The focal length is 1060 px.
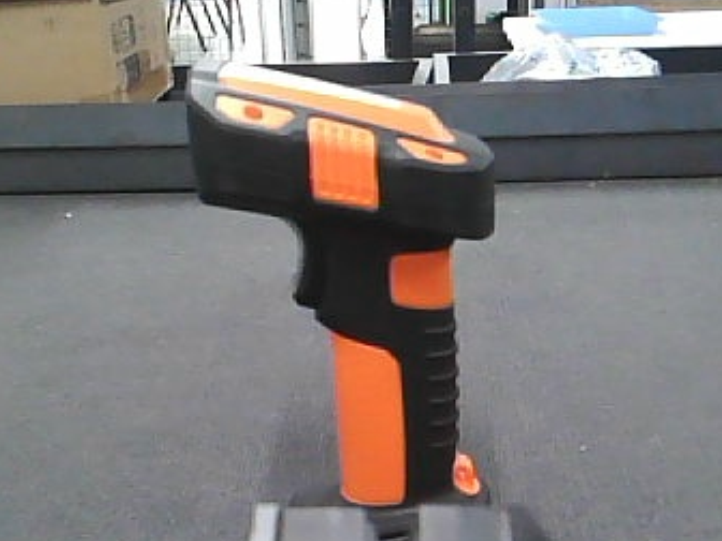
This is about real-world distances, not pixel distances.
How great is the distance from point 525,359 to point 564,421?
72mm

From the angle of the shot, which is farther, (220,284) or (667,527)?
(220,284)

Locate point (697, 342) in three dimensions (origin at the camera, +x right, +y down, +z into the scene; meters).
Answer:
(0.187, 0.040, 0.587)

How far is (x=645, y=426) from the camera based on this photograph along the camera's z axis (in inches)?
19.52

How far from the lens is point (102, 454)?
1.643 feet

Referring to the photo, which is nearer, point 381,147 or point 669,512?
point 381,147

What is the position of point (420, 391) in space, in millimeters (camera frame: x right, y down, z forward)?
(21, 43, 370)

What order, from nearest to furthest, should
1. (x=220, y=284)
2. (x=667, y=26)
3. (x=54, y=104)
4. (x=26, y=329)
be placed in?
1. (x=26, y=329)
2. (x=220, y=284)
3. (x=54, y=104)
4. (x=667, y=26)

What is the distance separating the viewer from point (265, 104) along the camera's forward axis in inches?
13.34

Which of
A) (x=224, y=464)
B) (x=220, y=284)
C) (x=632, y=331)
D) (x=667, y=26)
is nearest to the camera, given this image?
(x=224, y=464)

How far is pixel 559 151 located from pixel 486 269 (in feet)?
0.818

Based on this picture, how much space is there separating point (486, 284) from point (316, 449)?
0.233m

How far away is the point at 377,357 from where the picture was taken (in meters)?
0.367

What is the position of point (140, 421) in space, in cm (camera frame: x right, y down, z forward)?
(-10.8, 7.5, 53.0)

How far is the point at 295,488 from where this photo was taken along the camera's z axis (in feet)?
1.505

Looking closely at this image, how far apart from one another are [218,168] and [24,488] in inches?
8.60

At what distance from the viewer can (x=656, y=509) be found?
0.428 m

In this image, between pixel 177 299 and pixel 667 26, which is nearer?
pixel 177 299

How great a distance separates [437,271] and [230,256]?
1.400 feet

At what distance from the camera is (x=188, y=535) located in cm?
42.9

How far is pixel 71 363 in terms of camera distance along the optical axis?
0.604 meters

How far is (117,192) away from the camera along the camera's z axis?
37.83 inches

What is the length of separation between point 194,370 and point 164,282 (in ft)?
0.501
